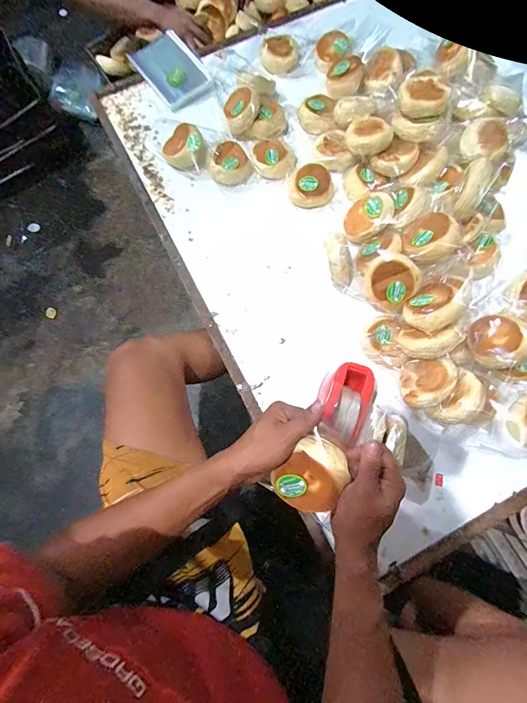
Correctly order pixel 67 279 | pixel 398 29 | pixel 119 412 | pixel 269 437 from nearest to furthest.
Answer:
pixel 269 437 < pixel 119 412 < pixel 398 29 < pixel 67 279

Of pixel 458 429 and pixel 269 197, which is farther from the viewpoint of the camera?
pixel 269 197

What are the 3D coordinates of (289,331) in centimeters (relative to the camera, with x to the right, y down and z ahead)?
(5.0, -3.8, 64.5)

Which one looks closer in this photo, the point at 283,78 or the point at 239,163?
the point at 239,163

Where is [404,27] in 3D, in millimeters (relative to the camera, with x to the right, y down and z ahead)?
(335, -769, 786)

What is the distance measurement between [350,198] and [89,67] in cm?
107.4

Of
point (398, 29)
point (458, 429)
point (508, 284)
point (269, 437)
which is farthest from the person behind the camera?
point (398, 29)

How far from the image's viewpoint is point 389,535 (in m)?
0.53

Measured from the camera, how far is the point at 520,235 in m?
0.69

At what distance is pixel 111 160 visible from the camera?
1.12 metres

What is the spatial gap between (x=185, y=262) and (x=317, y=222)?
0.29 m

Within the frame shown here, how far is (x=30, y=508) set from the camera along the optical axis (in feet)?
2.95

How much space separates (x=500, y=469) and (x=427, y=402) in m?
0.17

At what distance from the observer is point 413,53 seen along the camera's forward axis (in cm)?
78.5

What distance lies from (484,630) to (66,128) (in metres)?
1.55

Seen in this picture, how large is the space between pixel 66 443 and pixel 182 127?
862 millimetres

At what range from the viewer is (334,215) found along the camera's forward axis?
693 mm

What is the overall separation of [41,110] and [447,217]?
1173 millimetres

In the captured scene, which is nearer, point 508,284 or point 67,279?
point 508,284

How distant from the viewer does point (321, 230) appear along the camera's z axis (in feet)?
2.27

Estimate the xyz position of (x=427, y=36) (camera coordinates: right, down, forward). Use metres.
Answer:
(0.390, -0.750, 0.788)

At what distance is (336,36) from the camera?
2.610 ft

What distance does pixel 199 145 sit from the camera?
2.286 feet
